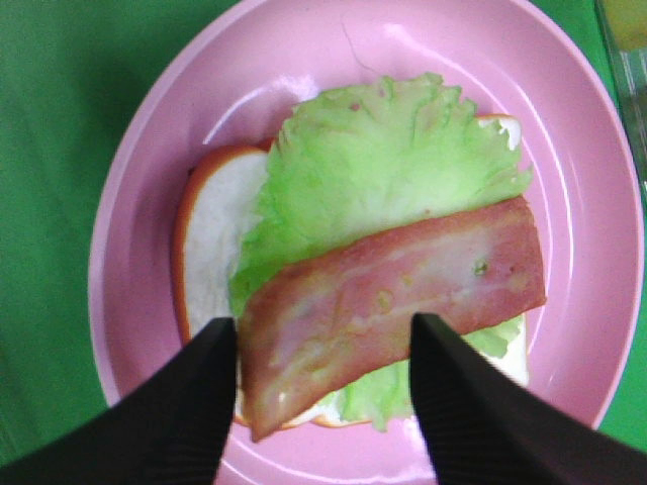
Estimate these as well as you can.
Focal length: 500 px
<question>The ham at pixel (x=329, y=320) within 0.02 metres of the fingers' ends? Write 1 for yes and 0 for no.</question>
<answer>0</answer>
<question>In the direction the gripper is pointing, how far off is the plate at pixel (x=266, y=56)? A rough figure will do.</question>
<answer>7 centimetres.</answer>
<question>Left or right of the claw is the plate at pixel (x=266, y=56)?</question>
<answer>Left.</answer>
